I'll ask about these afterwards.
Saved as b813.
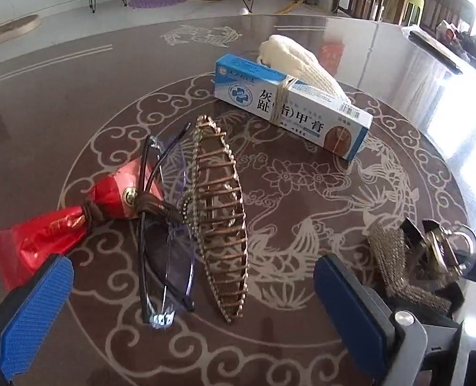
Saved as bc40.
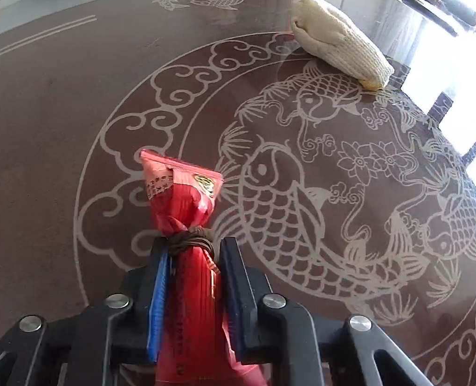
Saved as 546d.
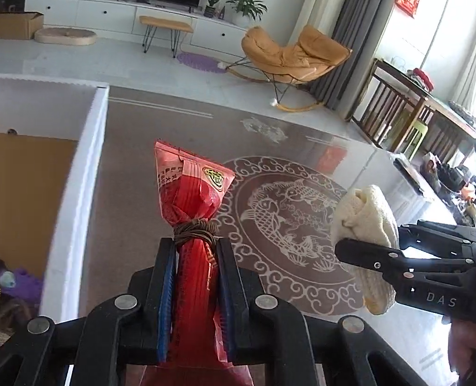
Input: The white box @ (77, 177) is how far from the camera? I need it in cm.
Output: 23.9
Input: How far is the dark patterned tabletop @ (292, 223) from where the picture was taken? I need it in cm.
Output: 45.1
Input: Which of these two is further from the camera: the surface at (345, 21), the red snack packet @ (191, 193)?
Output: surface at (345, 21)
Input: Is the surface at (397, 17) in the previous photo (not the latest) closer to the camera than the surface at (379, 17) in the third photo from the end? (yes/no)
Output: yes
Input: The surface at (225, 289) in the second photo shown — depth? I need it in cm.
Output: 9.4
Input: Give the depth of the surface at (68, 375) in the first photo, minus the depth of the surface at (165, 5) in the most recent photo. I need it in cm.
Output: -226.3
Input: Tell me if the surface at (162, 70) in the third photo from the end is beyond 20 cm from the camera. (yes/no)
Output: yes
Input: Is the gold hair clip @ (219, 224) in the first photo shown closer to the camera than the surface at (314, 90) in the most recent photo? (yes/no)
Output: yes
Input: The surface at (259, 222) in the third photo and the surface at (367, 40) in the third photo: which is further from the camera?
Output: surface at (367, 40) in the third photo
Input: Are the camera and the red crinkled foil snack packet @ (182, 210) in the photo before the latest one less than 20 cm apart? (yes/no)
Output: yes
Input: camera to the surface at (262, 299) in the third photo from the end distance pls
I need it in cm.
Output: 16.3
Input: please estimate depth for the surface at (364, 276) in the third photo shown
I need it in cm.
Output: 22.6
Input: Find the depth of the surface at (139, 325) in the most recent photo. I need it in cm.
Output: 7.3
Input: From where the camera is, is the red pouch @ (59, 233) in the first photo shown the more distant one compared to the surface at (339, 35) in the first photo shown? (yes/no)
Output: no
